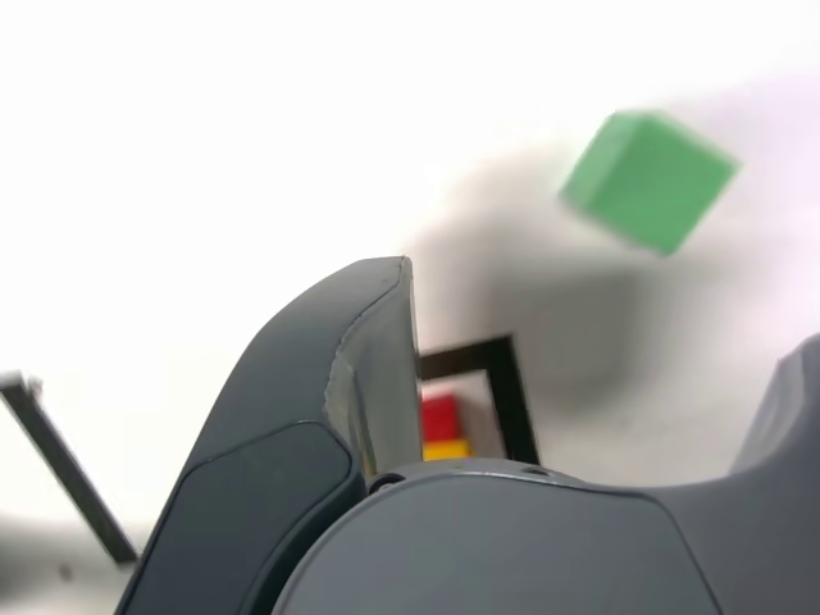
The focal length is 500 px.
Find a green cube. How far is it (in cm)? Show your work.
Location: (650, 181)
Endpoints: (591, 142), (702, 215)
Apparent size = √((702 - 591)² + (215 - 142)²) = 133 px
Physical size ≈ 5.2 cm
Distance from the camera = focal length × physical size / apparent size = 500 × 5.2 / 133 = 19.5 cm
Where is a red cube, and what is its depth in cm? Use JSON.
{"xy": [440, 418], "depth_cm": 24.4}
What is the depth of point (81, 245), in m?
0.246
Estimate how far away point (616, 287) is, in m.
0.237
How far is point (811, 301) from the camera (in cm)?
23.2
